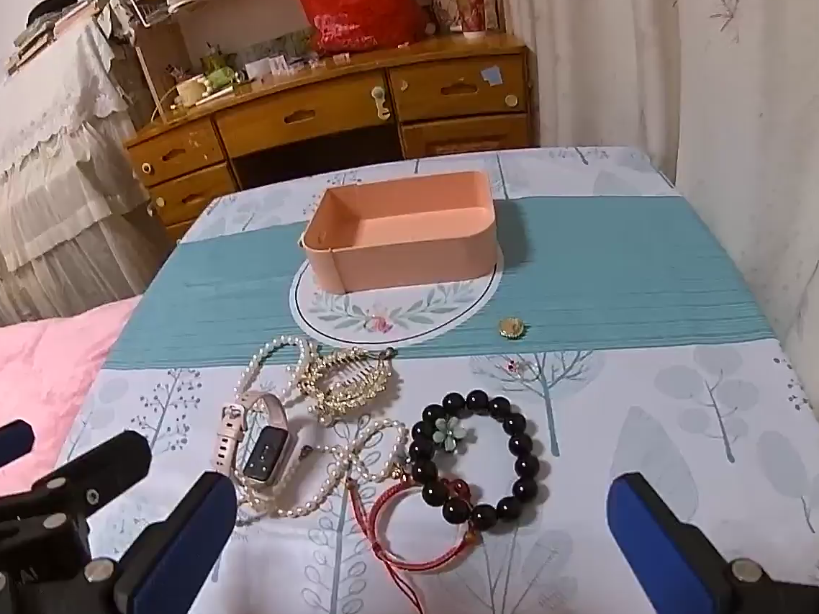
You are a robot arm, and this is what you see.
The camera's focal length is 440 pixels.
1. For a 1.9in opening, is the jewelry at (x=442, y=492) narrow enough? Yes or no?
No.
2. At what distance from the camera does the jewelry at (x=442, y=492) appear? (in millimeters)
236
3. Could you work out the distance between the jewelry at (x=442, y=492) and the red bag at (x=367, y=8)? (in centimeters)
118.3
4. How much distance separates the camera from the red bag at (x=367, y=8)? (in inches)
35.3
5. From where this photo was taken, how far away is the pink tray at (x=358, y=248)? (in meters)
0.364
